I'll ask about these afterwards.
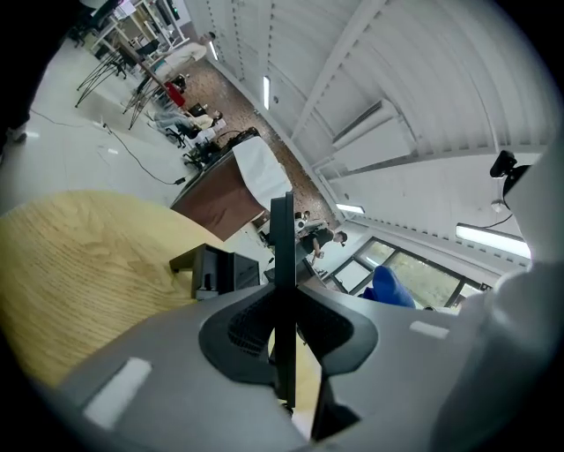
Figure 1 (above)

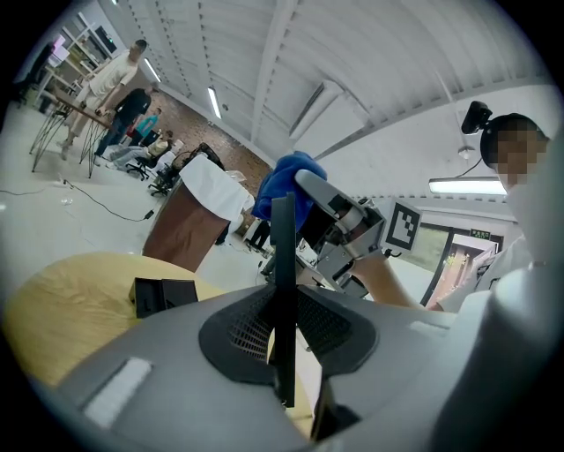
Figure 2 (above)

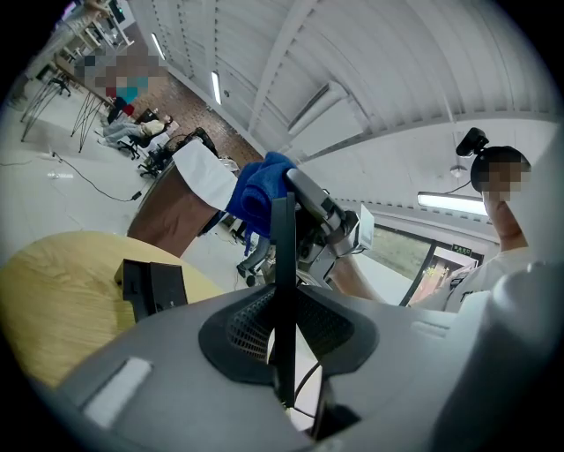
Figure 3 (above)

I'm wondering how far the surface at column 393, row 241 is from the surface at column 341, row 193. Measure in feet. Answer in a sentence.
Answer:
A string stretched from the surface at column 341, row 193 to the surface at column 393, row 241 would measure 6 feet.
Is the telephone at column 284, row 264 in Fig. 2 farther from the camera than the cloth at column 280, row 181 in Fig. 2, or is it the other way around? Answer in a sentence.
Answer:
Comparing the telephone at column 284, row 264 in Fig. 2 with the cloth at column 280, row 181 in Fig. 2, the object at greater depth is the cloth.
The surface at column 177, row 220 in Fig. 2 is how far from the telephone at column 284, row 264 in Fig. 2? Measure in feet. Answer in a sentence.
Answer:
The real-world distance between the telephone at column 284, row 264 in Fig. 2 and the surface at column 177, row 220 in Fig. 2 is approximately 3 feet.
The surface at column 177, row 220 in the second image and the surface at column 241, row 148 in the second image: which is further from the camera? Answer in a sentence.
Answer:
Depth comparison of the surface at column 177, row 220 in the second image and the surface at column 241, row 148 in the second image: the farther is the surface at column 241, row 148 in the second image.
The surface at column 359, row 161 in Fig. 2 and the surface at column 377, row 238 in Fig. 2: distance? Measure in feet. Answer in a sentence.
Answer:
The vector from the surface at column 359, row 161 in Fig. 2 to the surface at column 377, row 238 in Fig. 2 has a length of 9 feet.
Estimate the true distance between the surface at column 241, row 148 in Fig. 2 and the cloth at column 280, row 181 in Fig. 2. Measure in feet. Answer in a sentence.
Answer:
The surface at column 241, row 148 in Fig. 2 and the cloth at column 280, row 181 in Fig. 2 are 15 feet apart.
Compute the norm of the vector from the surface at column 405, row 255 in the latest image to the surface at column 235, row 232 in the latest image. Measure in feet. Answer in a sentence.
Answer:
The direct distance between the surface at column 405, row 255 in the latest image and the surface at column 235, row 232 in the latest image works out to 14 feet.
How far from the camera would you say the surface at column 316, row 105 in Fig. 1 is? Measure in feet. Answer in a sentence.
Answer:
The distance between the camera and the surface at column 316, row 105 in Fig. 1 comes out to 7 feet.
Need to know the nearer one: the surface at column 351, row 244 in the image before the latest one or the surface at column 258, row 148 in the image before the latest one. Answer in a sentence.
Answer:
Between the surface at column 351, row 244 in the image before the latest one and the surface at column 258, row 148 in the image before the latest one, the one closer to the camera is the surface at column 351, row 244 in the image before the latest one.
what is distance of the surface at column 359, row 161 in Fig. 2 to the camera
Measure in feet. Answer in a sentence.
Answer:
The range from the camera to the surface at column 359, row 161 in Fig. 2 is 8 feet.
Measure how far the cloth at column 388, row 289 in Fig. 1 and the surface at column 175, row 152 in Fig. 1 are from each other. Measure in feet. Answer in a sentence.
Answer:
The estimated distance from the surface at column 175, row 152 in Fig. 1 to the cloth at column 388, row 289 in Fig. 1 is 11 feet.
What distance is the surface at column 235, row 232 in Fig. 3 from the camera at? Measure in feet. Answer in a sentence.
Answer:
The depth of the surface at column 235, row 232 in Fig. 3 is 13 feet.
